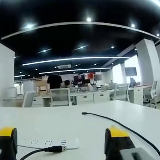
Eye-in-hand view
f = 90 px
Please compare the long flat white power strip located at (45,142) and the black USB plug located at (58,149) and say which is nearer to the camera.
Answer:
The black USB plug.
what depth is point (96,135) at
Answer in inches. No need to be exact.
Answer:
Around 10in.
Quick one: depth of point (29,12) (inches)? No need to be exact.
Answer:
Around 71in.
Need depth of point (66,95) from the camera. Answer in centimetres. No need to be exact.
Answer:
Around 207cm.
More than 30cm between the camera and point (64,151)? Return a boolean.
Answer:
False
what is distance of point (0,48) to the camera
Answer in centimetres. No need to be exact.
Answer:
Around 197cm.
